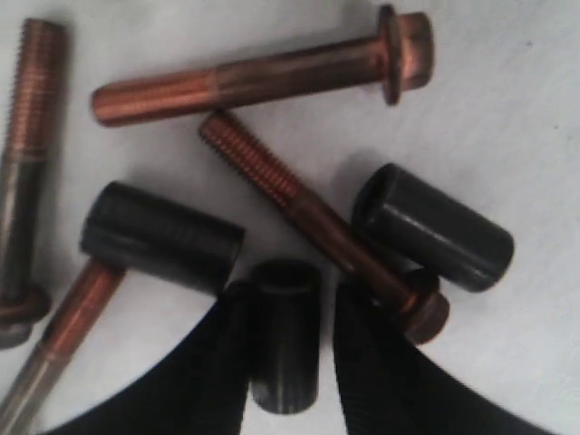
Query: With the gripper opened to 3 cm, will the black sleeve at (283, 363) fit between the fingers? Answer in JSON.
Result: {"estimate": true}
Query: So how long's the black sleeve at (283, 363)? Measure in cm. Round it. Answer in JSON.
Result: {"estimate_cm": 4}
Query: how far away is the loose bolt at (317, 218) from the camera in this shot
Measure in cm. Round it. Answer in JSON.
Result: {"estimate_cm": 10}
